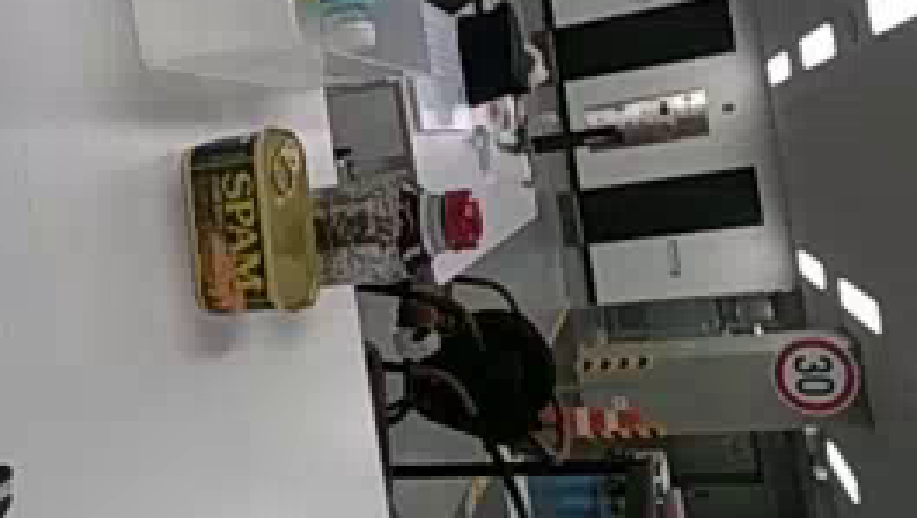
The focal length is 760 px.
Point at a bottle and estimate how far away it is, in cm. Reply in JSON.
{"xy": [387, 224], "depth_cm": 46.7}
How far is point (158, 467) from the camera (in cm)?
36.6
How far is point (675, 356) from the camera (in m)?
7.168
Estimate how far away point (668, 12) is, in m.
7.603
